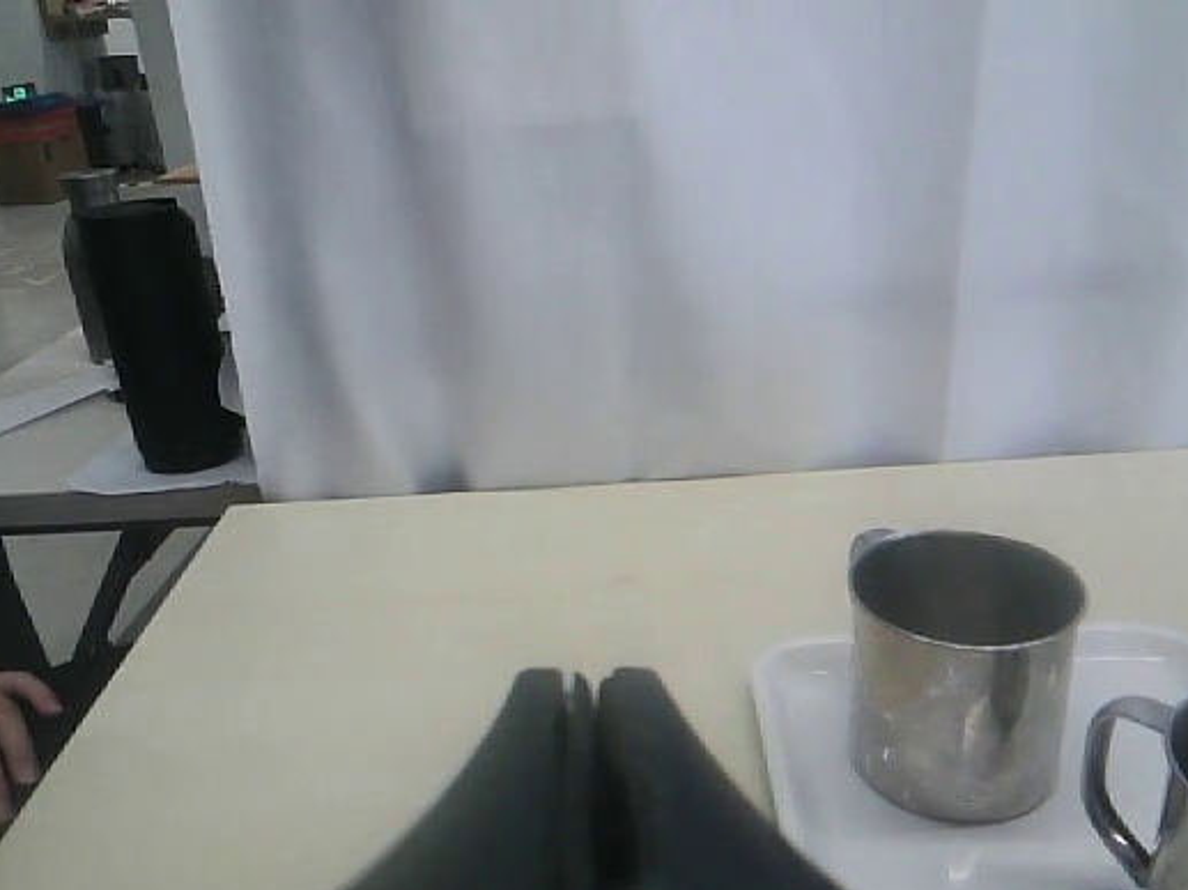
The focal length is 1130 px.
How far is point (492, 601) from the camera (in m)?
0.62
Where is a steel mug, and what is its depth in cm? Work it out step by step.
Position in the image: (966, 619)
Edge pixels: (960, 819), (967, 532)
Size in pixels = √((967 - 960)² + (819 - 532)²) = 287 px
Real size ≈ 11.3 cm
Depth = focal length × real size / size in pixels = 1130 × 11.3 / 287 = 44.5 cm
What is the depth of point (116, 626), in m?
1.12
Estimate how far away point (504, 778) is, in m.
0.09
